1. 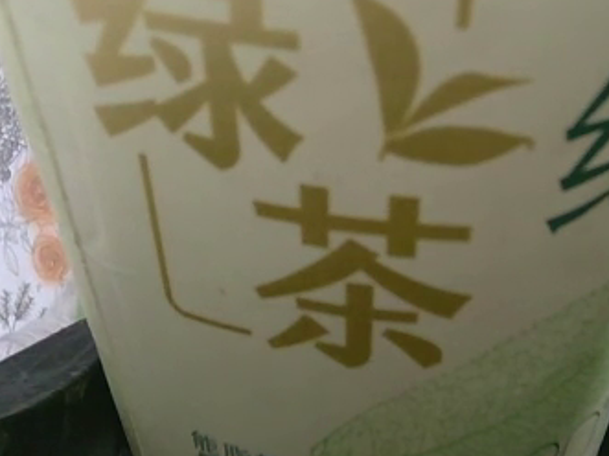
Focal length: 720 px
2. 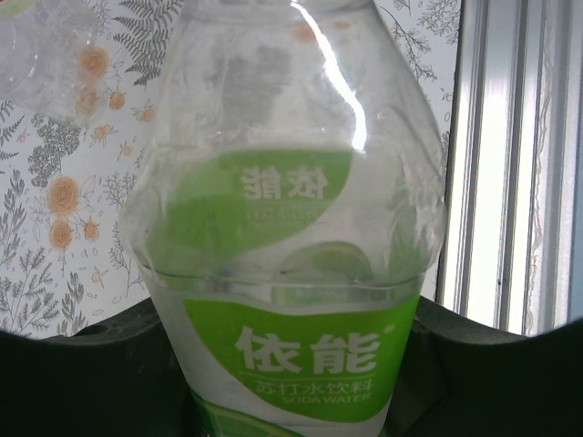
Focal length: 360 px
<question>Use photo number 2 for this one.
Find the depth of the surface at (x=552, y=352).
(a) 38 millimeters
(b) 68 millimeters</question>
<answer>a</answer>
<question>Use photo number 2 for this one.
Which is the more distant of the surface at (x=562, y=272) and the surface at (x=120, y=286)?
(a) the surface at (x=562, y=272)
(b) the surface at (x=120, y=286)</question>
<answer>b</answer>
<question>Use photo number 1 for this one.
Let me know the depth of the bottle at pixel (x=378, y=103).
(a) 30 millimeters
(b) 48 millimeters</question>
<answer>b</answer>
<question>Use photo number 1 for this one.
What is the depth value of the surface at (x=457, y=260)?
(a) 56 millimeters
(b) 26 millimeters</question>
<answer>a</answer>
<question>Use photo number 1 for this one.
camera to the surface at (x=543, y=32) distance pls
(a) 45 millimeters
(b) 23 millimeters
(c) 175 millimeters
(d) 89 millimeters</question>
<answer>a</answer>
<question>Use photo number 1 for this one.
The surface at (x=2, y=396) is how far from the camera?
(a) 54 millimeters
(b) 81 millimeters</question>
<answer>b</answer>
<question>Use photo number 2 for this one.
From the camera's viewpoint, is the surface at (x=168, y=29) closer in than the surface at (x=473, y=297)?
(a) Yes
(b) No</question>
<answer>b</answer>
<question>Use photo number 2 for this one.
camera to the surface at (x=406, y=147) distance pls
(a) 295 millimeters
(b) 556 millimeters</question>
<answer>a</answer>
